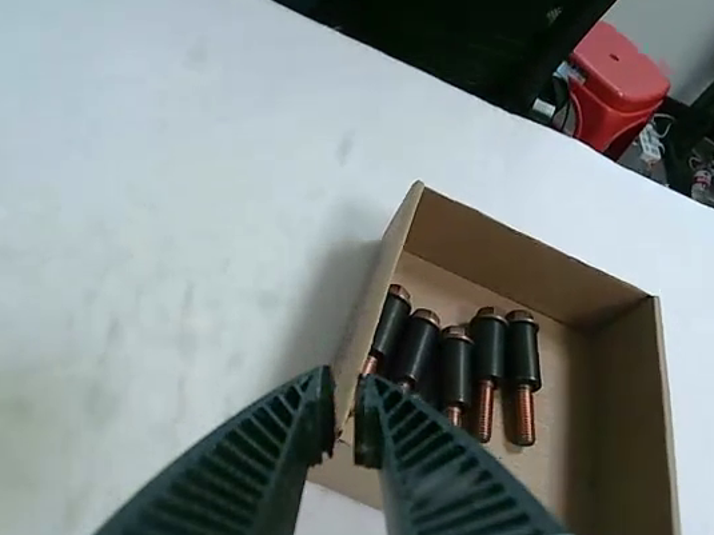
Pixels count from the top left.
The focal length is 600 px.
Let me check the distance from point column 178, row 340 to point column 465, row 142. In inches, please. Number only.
10.5

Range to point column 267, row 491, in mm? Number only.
93

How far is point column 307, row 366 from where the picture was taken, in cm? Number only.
29.0

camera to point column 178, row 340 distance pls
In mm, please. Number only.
275

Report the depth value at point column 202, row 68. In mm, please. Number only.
394

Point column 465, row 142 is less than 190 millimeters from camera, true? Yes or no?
No

